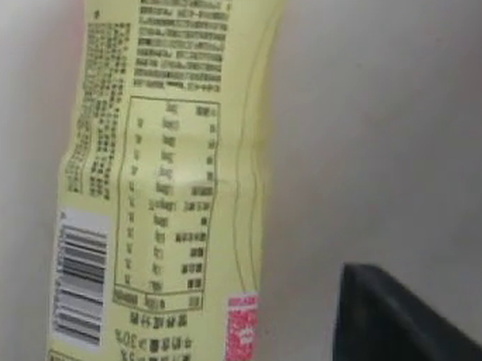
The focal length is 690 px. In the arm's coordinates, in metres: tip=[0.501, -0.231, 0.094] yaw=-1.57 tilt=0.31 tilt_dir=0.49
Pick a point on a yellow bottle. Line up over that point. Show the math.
Yellow bottle: pixel (165, 175)
Going straight down, the gripper lands at: (201, 233)
Error right in the picture ≈ -0.009 m
Error up in the picture ≈ 0.015 m
Picture right, in the arm's axes = (cos(yaw), sin(yaw)) = (cos(-1.57), sin(-1.57)) = (0.001, -1.000)
Picture up, in the arm's axes = (-sin(yaw), cos(yaw)) = (1.000, 0.001)
Move = error right × picture right + error up × picture up = -0.009 × (0.001, -1.000) + 0.015 × (1.000, 0.001) = (0.015, 0.009) m
Target = tip + move = (0.501, -0.231) + (0.015, 0.009) = (0.516, -0.222) m
Distance to move = √(0.015² + 0.009²) = 0.017 m
Lined up before the move (within 0.02 m)? 0.017 < 0.02, so yes
